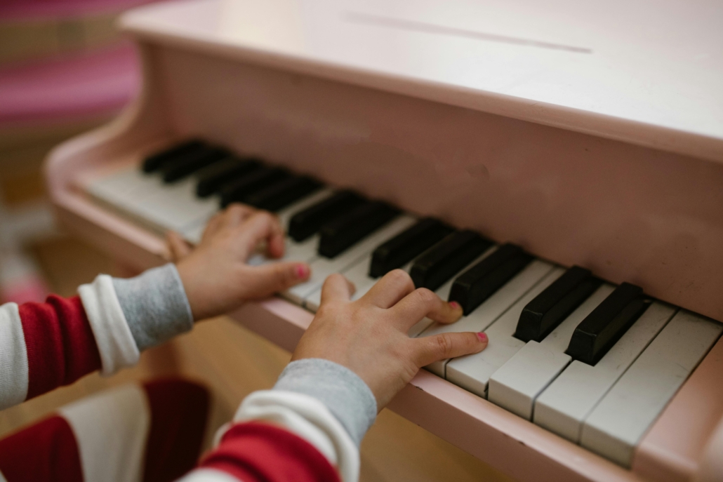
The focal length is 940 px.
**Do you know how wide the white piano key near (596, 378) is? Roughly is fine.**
~21 millimeters

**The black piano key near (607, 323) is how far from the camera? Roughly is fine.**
~492 millimeters

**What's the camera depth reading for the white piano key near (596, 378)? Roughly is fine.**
~476 millimeters

